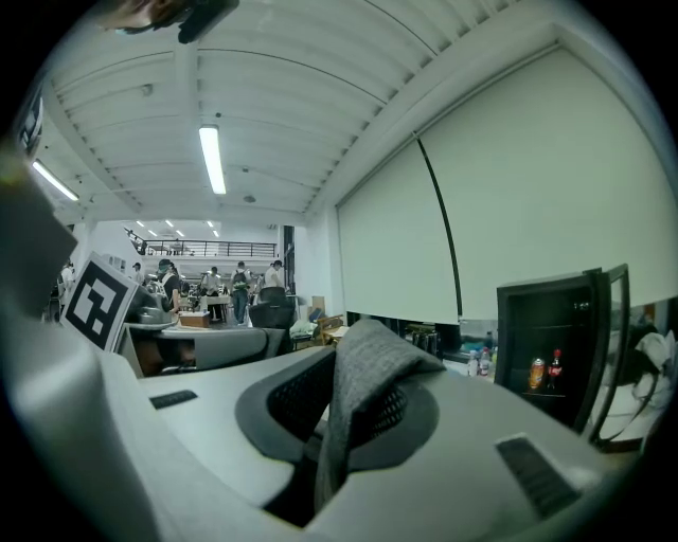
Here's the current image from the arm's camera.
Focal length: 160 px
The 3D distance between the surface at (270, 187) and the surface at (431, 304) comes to 2.89 m.
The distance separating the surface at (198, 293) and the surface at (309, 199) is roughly 4.48 m.
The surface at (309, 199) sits 3.03 m from the camera.
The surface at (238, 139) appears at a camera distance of 1.40 m.
